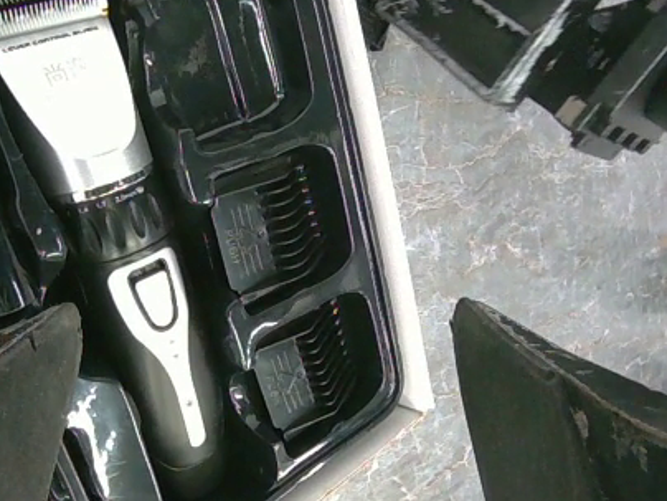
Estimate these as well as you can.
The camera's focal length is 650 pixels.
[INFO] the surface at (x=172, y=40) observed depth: 20.9 centimeters
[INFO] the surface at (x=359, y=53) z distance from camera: 23.3 centimeters
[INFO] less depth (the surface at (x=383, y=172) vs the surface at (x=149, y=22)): the surface at (x=149, y=22)
